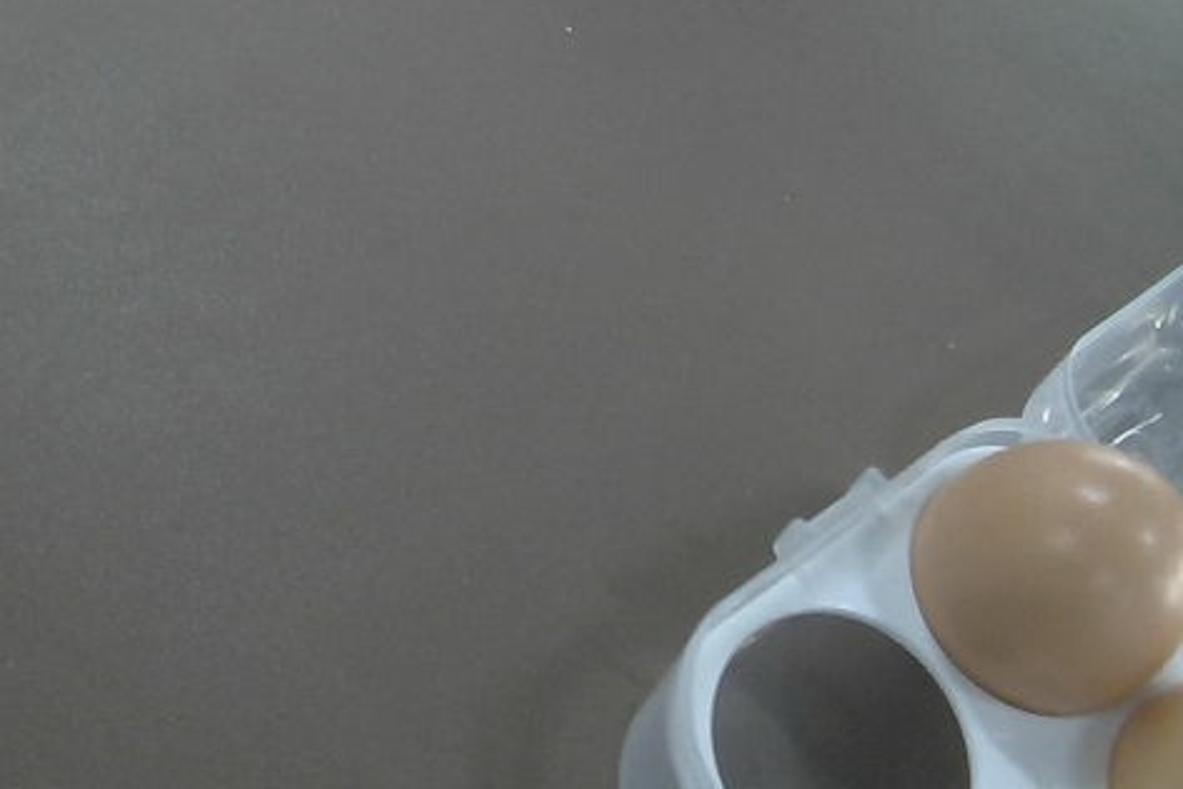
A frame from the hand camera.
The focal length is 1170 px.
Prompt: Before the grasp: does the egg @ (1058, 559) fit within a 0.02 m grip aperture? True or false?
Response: false

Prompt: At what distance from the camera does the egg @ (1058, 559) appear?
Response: roughly 6.6 in

